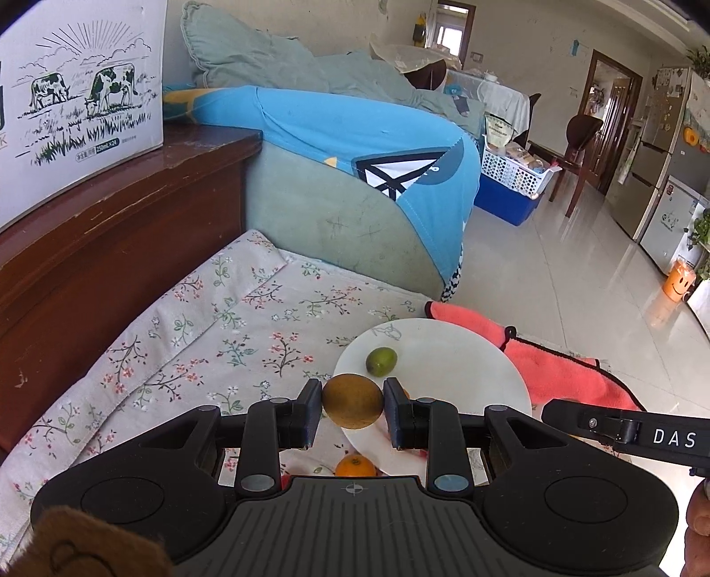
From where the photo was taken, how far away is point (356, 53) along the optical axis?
1.140m

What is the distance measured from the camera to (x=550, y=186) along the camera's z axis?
2.341m

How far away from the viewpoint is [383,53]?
4.943ft

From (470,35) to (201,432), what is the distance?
5107mm

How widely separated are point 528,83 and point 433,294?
4.638 metres

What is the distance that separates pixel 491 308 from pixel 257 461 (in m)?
1.079

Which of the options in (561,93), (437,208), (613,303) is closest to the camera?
(437,208)

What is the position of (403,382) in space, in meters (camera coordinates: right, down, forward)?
(0.048, 0.077, 0.329)

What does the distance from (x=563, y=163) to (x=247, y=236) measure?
225.7cm

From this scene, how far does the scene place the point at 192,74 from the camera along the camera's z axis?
50.9cm

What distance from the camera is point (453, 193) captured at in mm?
378

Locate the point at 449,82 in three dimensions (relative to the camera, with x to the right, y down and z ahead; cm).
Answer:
(66.1, -158.0, 188.5)

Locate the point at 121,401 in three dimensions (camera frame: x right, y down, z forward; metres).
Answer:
(-0.231, 0.094, 0.258)

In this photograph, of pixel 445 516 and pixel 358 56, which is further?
pixel 358 56

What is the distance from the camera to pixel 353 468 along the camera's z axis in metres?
0.232

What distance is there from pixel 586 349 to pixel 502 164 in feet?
3.507

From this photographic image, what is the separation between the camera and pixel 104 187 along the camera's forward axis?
0.712ft

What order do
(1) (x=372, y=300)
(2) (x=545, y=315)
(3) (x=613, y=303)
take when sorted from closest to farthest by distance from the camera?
(1) (x=372, y=300) < (2) (x=545, y=315) < (3) (x=613, y=303)

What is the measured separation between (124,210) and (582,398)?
509mm

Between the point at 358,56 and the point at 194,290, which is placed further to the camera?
the point at 358,56

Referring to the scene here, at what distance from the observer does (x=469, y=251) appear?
1.322 metres

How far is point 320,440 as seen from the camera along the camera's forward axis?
10.69 inches
